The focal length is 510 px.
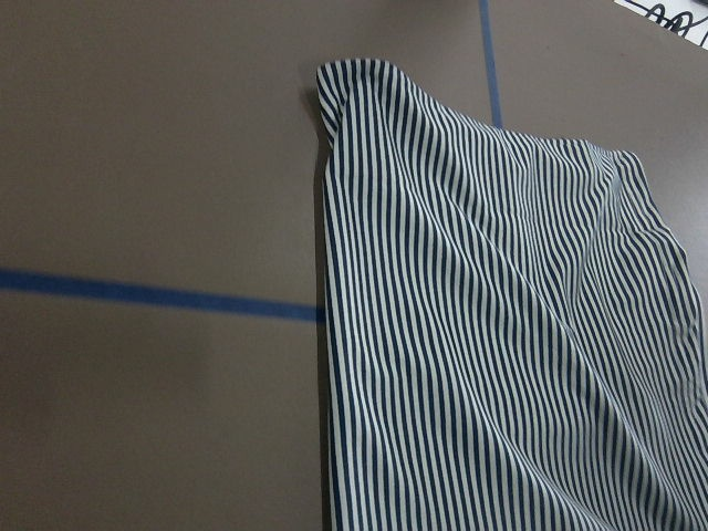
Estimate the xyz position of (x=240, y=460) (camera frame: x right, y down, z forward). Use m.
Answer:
(-0.054, 0.092, 0.246)

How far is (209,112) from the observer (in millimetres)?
300

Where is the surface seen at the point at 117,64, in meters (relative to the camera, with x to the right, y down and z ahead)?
(-0.131, -0.113, 0.285)

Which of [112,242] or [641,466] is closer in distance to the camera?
[112,242]

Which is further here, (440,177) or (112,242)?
(440,177)

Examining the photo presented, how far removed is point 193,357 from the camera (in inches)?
9.91

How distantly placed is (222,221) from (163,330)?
6.7cm

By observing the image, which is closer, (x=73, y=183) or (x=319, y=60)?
(x=73, y=183)

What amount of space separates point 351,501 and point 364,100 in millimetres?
241

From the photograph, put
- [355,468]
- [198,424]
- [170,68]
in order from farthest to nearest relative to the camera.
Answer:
[170,68]
[355,468]
[198,424]

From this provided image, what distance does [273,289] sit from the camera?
0.924 feet

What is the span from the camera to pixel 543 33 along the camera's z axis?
1.588 ft

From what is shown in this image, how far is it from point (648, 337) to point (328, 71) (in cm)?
31.6

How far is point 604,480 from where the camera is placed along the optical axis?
13.15 inches

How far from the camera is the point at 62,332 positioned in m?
0.231

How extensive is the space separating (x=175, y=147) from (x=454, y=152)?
18.7cm

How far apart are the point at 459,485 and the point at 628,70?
46.5 cm

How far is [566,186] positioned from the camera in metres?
0.413

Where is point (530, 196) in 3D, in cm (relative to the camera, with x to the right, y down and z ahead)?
(13.5, -5.5, 39.4)

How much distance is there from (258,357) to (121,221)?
9.7 centimetres

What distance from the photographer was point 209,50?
12.42 inches

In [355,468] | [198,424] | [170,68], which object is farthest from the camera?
[170,68]

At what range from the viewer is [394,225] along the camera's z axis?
0.323 m
